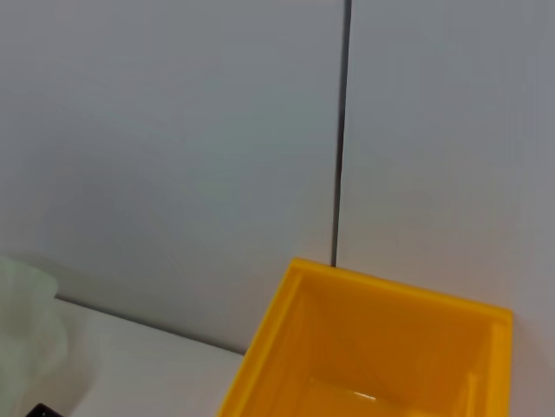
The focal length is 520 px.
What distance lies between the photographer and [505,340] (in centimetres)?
31.5

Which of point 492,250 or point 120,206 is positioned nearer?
point 492,250

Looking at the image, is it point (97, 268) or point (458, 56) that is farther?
point (97, 268)

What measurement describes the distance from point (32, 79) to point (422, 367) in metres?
0.324

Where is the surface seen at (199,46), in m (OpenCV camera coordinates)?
(-0.045, -0.088, 0.283)

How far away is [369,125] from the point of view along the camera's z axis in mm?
278

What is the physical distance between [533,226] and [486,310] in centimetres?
6.7

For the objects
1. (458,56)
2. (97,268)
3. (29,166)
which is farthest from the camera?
(97,268)

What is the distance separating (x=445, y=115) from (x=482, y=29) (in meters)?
0.043

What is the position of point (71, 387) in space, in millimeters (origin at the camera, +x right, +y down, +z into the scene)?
(-168, 141, 421)

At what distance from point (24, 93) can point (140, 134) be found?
0.087m

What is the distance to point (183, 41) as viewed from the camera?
0.936 feet

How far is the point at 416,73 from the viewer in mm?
254

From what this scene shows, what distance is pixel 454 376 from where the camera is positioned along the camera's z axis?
359mm

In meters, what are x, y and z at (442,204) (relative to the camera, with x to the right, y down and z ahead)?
(0.089, -0.003, 0.294)

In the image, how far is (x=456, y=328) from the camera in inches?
13.15

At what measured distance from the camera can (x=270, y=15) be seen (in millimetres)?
259

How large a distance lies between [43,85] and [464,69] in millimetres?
259

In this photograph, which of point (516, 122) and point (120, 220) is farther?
point (120, 220)

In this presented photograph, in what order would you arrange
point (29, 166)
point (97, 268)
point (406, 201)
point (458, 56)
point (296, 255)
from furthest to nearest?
point (97, 268), point (29, 166), point (296, 255), point (406, 201), point (458, 56)

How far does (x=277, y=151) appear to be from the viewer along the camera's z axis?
1.009 ft

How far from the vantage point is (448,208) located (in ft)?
0.965

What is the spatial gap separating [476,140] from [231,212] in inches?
6.37
